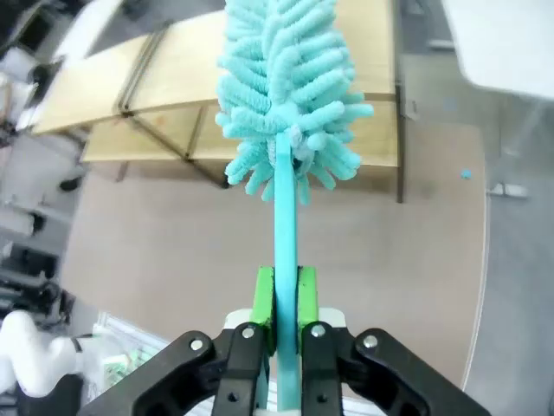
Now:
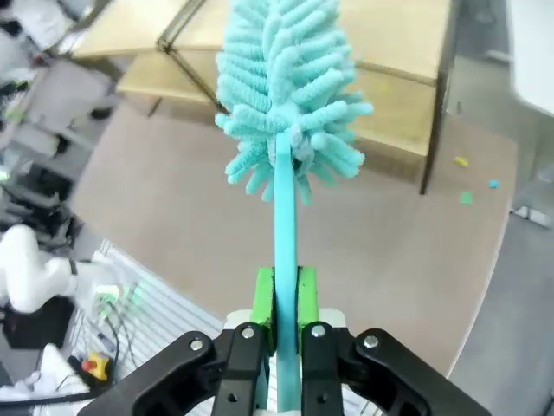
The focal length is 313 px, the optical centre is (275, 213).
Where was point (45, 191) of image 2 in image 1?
[30, 271]
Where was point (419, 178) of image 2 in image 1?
[394, 189]
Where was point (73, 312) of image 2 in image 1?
[82, 388]
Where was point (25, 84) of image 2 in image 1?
out of view
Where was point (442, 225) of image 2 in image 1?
[426, 226]
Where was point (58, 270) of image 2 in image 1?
[63, 350]
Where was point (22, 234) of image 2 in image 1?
[20, 319]
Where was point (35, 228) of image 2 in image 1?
[29, 309]
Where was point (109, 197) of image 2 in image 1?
[96, 268]
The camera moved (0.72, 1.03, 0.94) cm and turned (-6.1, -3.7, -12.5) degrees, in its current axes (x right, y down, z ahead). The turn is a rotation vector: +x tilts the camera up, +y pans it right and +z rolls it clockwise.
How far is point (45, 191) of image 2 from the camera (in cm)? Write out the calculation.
In image 1: (30, 271)
Lens distortion: too large to triangulate
Estimated depth ≈ 212.2 cm
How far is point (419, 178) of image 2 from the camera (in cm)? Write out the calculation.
In image 1: (394, 189)
Lens distortion: too large to triangulate
Estimated depth ≈ 57.7 cm
